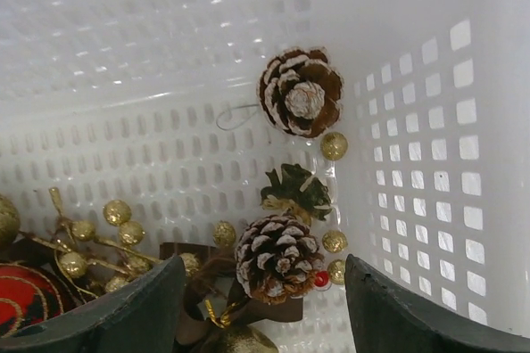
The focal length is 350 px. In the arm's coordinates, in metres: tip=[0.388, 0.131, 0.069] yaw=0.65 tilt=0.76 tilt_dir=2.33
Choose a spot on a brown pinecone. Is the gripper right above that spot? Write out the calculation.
Brown pinecone: at (278, 258)
Spot straight below the gripper: (266, 261)
Gap right in the picture ≈ 0.006 m
Gap up in the picture ≈ 0.001 m
Picture right, in the arm's axes = (cos(yaw), sin(yaw)) = (cos(0.65), sin(0.65)) = (0.796, 0.605)
Picture up, in the arm's axes = (-sin(yaw), cos(yaw)) = (-0.605, 0.796)
Move = gap right × picture right + gap up × picture up = 0.006 × (0.796, 0.605) + 0.001 × (-0.605, 0.796) = (0.004, 0.004) m
Goal = tip + move = (0.388, 0.131) + (0.004, 0.004) = (0.392, 0.135) m
Length of the move = √(0.004² + 0.004²) = 0.006 m
Lined up (within 0.02 m)? 0.006 < 0.02, so yes
